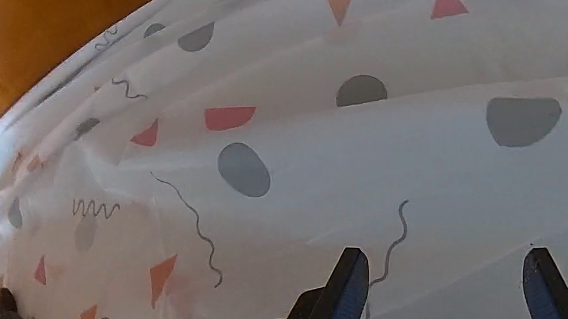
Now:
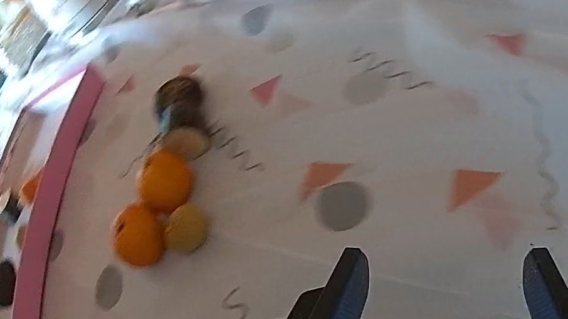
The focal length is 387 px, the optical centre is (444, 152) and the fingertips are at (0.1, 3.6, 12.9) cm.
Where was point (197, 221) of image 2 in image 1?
out of view
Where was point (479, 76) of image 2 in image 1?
[137, 181]
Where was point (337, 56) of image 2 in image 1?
[65, 215]
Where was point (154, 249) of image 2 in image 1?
out of view
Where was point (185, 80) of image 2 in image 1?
out of view
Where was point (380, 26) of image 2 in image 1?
[76, 173]
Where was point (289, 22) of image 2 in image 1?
[32, 203]
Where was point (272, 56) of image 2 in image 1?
[34, 238]
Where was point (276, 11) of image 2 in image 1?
[22, 199]
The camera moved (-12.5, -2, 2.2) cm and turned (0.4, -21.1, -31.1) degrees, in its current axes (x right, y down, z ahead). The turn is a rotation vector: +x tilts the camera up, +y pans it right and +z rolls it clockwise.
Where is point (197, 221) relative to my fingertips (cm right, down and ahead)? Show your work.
Same point in image 1: out of view, so can't triangulate
Depth by eye ≈ 18.8 cm
Right of the camera ≈ -14.3 cm
Down from the camera ≈ 4.0 cm
From the fingertips = (right, down, depth) − fingertips = (-14.3, 4.0, 18.8) − (0.1, 3.6, 12.9) = (-14.4, 0.4, 5.9) cm
Between the fingers? no
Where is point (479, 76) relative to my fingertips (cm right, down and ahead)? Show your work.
Same point in image 1: (137, 181)
Lens distortion: too large to triangulate
Depth by eye ≈ 22.6 cm
Right of the camera = (x − centre x) × depth / focal length = (479 − 444) × 22.6 / 387 = 2.0 cm
Down from the camera = (y − centre y) × depth / focal length = (76 − 152) × 22.6 / 387 = -4.4 cm
From the fingertips = (right, down, depth) − fingertips = (2.0, -4.4, 22.6) − (0.1, 3.6, 12.9) = (1.9, -8.0, 9.7) cm
Between the fingers? no
